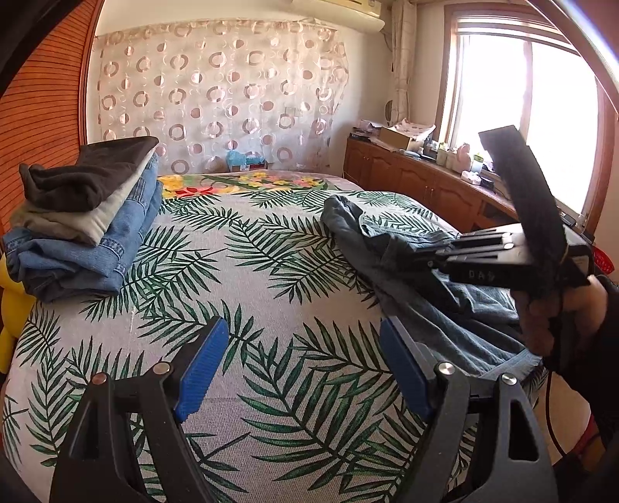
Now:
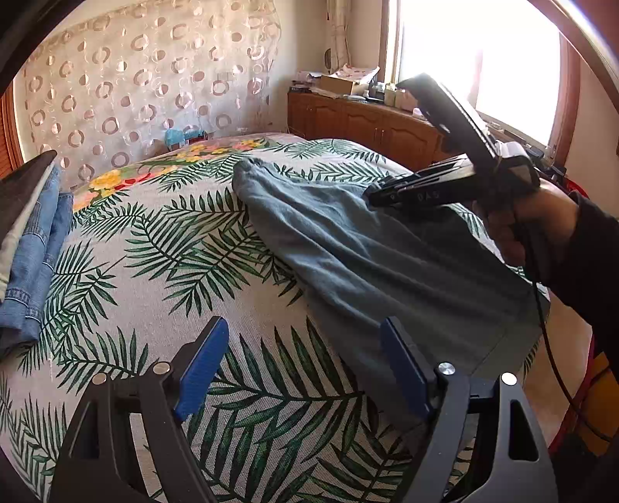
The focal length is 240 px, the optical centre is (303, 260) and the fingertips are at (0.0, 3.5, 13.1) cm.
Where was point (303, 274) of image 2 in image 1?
[385, 289]
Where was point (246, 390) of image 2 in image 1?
[337, 359]
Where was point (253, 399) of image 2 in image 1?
[342, 366]
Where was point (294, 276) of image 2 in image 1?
[373, 290]
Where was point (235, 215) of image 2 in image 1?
[324, 239]
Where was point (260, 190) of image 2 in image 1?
[347, 225]
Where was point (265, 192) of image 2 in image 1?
[351, 228]
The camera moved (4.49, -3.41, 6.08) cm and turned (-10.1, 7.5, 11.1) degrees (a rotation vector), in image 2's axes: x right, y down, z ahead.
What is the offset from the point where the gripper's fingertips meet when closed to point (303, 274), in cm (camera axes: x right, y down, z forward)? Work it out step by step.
Same point in image 1: (385, 289)
Lens distortion: too large to triangulate
Depth ≈ 16.2 cm
Right of the camera = (x - centre x) · depth / focal length = (303 - 303) · 16.2 / 240 = 0.0 cm
Down from the camera = (y - centre y) · depth / focal length = (274 - 260) · 16.2 / 240 = 0.9 cm
From the fingertips = (right, down, depth) - fingertips = (0.0, 0.9, 16.2) - (0.0, 3.5, 13.1) = (0.0, -2.6, 3.1) cm
Between the fingers? no
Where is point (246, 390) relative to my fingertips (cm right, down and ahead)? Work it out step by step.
Same point in image 1: (337, 359)
Lens distortion: too large to triangulate
Depth ≈ 11.7 cm
Right of the camera ≈ -3.2 cm
Down from the camera ≈ 7.3 cm
From the fingertips = (right, down, depth) - fingertips = (-3.2, 7.3, 11.7) - (0.0, 3.5, 13.1) = (-3.2, 3.8, -1.4) cm
Between the fingers? no
